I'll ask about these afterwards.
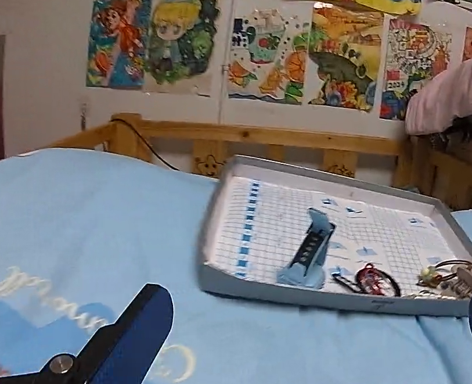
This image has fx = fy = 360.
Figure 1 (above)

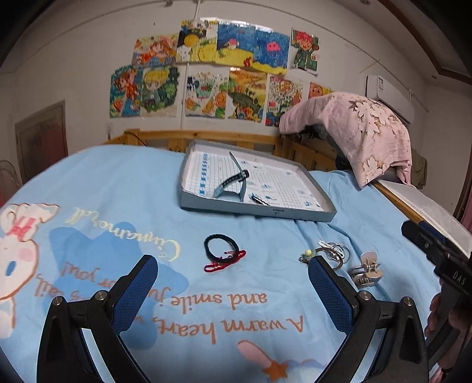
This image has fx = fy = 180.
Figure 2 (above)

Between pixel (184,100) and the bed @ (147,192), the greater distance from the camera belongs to pixel (184,100).
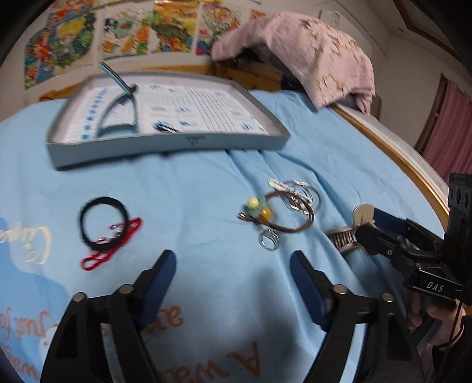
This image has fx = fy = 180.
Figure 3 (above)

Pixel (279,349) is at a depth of 3.5 in.
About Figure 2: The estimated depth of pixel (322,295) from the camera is 3.2 in.
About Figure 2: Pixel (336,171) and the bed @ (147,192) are 23.9 in apart.
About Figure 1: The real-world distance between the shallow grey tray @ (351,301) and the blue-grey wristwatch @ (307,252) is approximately 2.6 in.
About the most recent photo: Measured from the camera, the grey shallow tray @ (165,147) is 7.4 in away.
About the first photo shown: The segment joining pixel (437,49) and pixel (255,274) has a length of 44.9 in.
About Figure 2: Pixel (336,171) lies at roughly 22.9 in from the camera.
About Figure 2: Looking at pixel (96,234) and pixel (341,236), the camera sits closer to pixel (96,234).
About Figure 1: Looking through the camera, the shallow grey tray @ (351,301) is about 12.8 in away.
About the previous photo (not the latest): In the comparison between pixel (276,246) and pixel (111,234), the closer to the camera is pixel (111,234).
